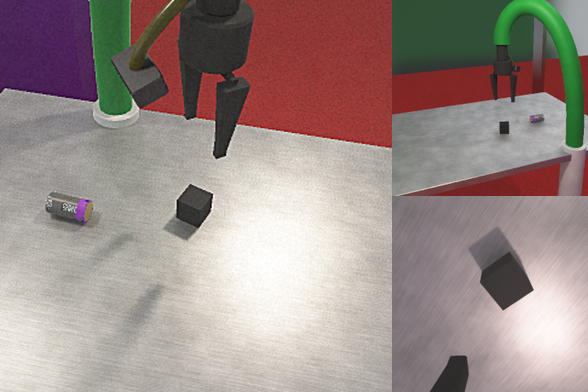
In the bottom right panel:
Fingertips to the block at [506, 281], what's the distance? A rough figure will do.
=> Approx. 11 centimetres.
